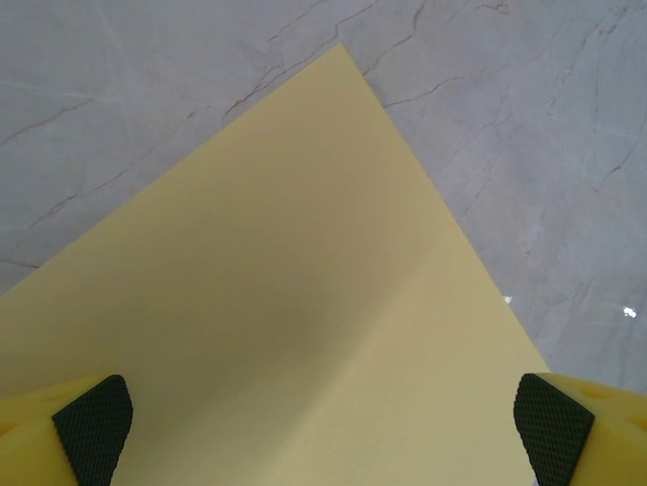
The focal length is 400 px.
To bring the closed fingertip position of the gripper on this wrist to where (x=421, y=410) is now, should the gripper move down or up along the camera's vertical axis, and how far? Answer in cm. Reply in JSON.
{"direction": "down", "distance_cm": 2.4}

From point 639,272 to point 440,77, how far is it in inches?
6.81

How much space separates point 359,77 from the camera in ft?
0.43

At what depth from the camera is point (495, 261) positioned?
0.16 metres

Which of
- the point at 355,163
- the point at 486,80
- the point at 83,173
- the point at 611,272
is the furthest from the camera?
the point at 611,272

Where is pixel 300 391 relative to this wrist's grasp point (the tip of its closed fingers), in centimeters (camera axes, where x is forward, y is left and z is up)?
(2.6, 0.6, -0.9)

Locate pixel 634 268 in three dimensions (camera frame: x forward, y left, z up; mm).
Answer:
(220, -177, -14)

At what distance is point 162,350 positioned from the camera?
100 mm

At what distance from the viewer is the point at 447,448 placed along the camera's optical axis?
0.484 ft

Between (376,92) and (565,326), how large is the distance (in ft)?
0.47

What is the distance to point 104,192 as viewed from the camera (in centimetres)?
9.5

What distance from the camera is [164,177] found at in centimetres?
10.1

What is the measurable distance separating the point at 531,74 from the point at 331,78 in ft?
0.35

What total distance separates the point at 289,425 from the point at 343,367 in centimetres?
2.4

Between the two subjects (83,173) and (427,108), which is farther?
(427,108)

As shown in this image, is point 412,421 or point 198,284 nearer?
point 198,284

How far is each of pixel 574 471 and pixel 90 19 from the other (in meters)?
0.14

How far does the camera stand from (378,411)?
0.13 metres

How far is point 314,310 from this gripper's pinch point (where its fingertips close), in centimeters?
3.2

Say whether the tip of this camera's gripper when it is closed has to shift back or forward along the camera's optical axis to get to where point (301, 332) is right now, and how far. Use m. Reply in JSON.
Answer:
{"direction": "forward", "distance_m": 0.026}

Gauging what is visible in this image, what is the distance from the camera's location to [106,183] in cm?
9.5

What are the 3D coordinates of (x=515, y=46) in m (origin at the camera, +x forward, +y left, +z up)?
(0.172, -0.086, 0.087)

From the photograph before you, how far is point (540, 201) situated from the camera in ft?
0.58

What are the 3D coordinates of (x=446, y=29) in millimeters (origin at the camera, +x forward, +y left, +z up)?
(152, -50, 83)

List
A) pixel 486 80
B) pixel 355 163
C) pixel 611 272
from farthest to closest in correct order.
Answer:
pixel 611 272 > pixel 486 80 > pixel 355 163

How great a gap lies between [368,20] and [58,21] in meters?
0.09
